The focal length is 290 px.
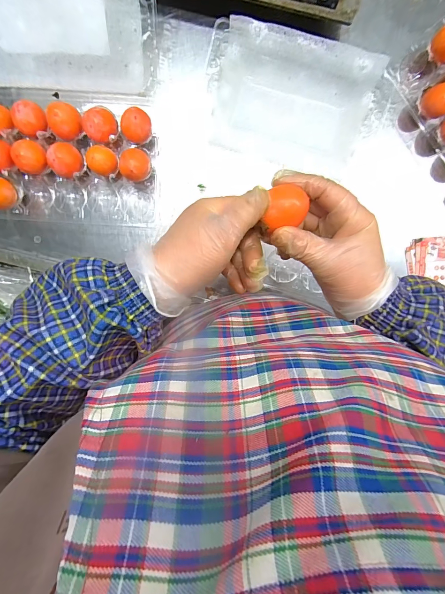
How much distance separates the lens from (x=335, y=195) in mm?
235

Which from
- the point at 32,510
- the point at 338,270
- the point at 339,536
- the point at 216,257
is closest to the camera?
the point at 339,536

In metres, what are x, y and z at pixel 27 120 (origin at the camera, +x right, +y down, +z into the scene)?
(-0.242, -0.219, 0.367)

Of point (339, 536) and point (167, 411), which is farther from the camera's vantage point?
point (167, 411)

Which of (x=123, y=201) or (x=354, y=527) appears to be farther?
(x=123, y=201)

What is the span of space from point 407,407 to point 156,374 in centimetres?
15.1

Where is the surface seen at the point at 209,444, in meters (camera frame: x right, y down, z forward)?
(-0.006, 0.075, 0.148)

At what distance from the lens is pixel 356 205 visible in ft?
0.765

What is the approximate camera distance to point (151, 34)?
1.135ft

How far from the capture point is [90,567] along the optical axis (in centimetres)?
10.8

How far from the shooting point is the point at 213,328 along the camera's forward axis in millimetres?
242

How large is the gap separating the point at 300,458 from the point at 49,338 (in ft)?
0.586

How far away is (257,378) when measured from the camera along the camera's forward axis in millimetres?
178

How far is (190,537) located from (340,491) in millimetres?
65

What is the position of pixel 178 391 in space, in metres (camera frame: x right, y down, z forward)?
(-0.025, 0.055, 0.170)

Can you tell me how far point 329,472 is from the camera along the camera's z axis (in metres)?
0.125

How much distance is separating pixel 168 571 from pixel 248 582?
0.030 meters

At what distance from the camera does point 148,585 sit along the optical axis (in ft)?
0.340

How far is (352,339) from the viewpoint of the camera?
23.3 cm

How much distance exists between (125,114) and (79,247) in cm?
18.7

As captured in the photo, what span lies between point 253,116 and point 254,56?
65 mm

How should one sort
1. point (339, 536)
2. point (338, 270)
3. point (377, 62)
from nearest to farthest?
1. point (339, 536)
2. point (338, 270)
3. point (377, 62)

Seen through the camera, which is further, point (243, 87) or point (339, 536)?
point (243, 87)
